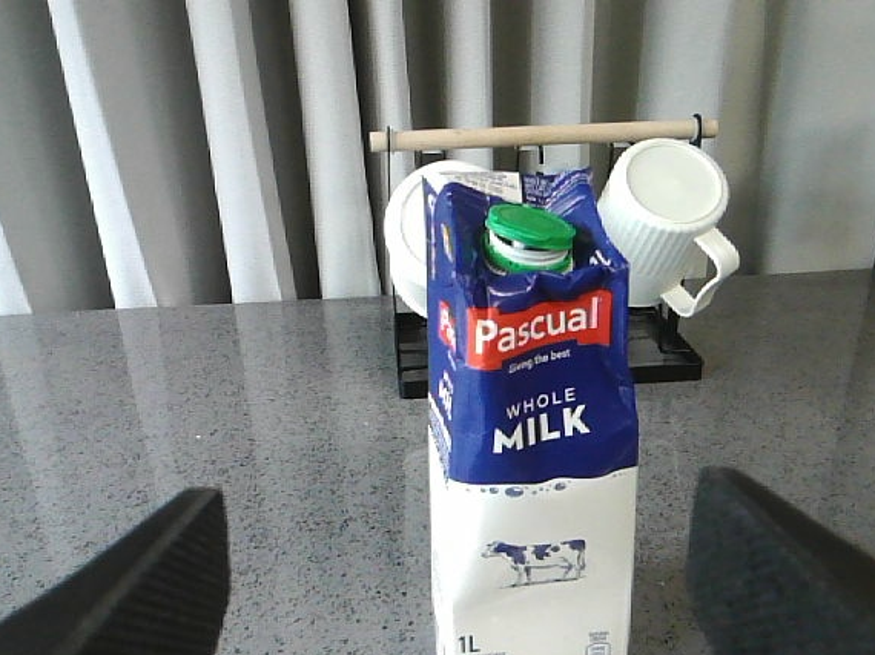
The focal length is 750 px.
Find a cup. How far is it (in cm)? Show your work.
Position in the image: (666, 192)
Edge pixels: (644, 141), (700, 308)
Span in the image = sqrt((700 - 644)^2 + (308 - 141)^2) = 176 px
Physical span: about 11.9 cm
Depth = focal length * physical span / span in the image = 750 * 11.9 / 176 = 50.7 cm
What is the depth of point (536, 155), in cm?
60.6
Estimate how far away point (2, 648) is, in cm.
7.3
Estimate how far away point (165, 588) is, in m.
0.092
